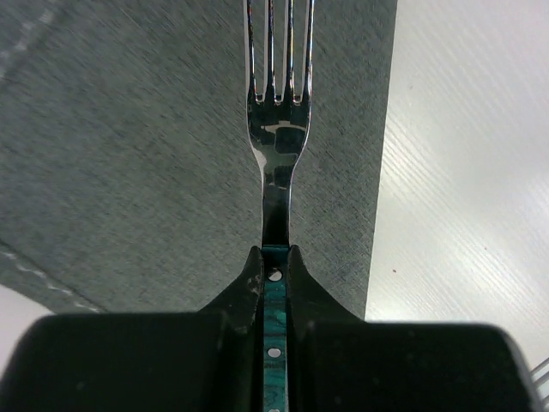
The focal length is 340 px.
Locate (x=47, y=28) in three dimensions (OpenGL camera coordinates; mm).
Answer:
(-137, 106, -196)

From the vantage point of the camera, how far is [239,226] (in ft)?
0.82

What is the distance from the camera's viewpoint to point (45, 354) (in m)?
0.03

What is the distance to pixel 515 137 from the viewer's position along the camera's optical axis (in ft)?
0.84

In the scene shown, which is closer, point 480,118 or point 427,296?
point 480,118

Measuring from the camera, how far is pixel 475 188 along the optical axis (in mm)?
267

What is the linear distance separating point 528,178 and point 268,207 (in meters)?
0.25

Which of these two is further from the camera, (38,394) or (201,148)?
(201,148)

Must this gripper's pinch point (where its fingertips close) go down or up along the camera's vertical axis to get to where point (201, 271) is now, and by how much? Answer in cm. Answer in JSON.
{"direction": "down", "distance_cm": 3.1}

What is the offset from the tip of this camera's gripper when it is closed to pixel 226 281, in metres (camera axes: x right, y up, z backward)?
(-0.040, -0.039, -0.116)

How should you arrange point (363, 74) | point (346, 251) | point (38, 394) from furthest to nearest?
point (346, 251), point (363, 74), point (38, 394)

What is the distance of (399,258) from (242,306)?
22.5 cm

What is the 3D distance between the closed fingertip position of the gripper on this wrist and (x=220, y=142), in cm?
11.0

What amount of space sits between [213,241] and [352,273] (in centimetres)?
11.5

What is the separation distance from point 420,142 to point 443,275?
0.12 metres

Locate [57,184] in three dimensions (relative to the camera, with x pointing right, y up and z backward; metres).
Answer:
(-0.150, 0.015, -0.225)

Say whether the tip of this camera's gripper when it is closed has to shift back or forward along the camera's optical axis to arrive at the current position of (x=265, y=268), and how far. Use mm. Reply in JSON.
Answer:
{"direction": "back", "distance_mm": 29}

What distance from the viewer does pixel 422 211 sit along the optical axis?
0.877 ft

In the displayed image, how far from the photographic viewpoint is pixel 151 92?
0.704 feet

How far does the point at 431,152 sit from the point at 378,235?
7.5 centimetres

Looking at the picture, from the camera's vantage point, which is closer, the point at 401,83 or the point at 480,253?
the point at 401,83

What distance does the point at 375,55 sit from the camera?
0.732 ft

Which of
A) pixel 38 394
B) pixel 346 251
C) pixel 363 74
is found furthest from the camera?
pixel 346 251

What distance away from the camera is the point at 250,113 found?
125 mm

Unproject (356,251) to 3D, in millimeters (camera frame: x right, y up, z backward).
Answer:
(61, -34, -268)

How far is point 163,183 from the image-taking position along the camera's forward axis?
235mm

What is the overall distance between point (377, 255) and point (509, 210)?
0.12 meters
